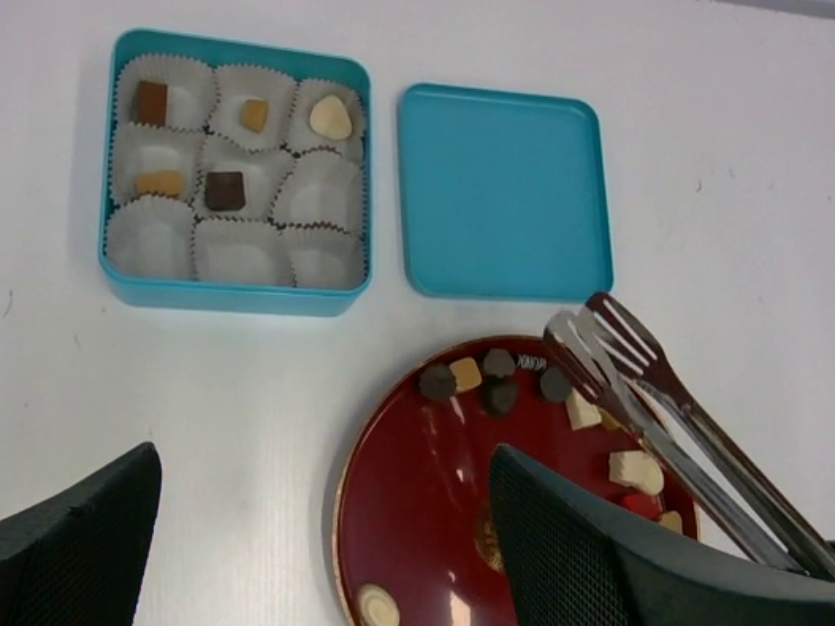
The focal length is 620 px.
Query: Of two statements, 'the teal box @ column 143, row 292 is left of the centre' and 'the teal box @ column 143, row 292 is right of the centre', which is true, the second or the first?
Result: the first
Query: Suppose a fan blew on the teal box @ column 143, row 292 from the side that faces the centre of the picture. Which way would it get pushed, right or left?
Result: left
